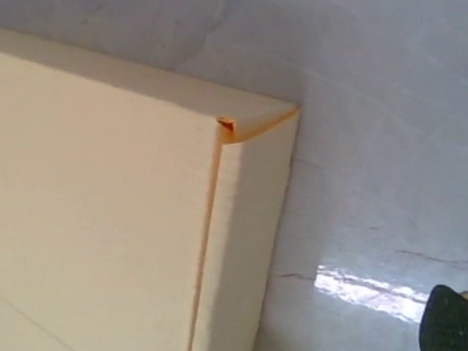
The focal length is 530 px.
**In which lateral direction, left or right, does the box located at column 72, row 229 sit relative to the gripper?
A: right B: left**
B

